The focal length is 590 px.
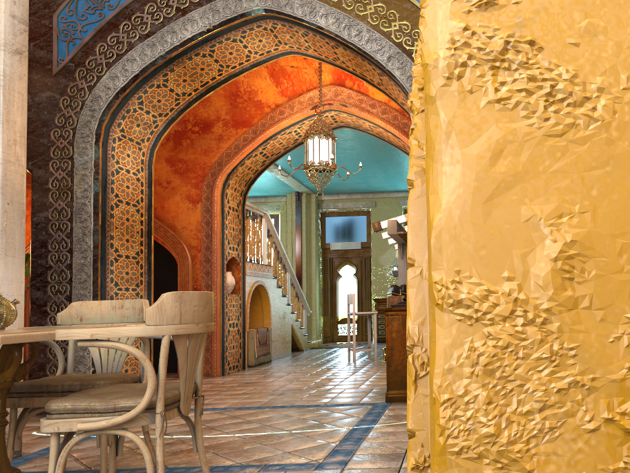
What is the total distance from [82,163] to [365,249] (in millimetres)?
11353

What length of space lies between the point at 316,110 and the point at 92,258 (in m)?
3.84

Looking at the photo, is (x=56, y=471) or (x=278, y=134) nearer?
(x=56, y=471)

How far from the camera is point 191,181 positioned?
417 inches

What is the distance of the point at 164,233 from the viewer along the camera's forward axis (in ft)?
34.7

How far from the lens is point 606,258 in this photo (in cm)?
55

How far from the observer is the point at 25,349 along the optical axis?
1093 centimetres

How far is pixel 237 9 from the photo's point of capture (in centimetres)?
707

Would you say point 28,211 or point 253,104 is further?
point 28,211

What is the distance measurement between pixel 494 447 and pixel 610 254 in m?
0.23

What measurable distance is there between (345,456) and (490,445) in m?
3.84

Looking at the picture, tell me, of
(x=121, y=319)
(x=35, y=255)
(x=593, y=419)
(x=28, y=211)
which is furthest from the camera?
(x=28, y=211)

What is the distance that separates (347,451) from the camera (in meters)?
4.28

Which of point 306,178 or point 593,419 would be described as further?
point 306,178

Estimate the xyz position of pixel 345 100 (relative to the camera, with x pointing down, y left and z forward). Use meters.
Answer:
(-2.22, -0.48, 9.99)

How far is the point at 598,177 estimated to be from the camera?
0.56 m

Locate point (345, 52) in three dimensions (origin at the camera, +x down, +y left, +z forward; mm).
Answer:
(-2153, -336, 7201)

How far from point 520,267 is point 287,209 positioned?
17.5 meters

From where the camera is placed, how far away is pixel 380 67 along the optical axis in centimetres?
674

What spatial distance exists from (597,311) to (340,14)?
6.70m

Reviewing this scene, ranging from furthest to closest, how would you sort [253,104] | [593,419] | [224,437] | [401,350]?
1. [253,104]
2. [401,350]
3. [224,437]
4. [593,419]

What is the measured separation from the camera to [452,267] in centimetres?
59

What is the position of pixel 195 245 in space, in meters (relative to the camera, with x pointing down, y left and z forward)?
(0.16, 1.90, 10.47)
